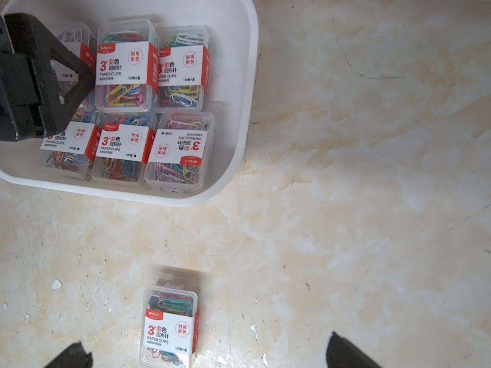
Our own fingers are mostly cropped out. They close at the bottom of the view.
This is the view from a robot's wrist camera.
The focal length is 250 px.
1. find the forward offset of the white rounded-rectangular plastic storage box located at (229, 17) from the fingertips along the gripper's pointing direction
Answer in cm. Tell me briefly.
19.0 centimetres from the fingertips.
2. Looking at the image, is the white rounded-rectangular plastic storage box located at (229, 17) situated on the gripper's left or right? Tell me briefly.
Looks like right.
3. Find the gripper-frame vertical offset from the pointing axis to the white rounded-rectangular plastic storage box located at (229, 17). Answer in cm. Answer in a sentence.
You need 13.3 centimetres up.
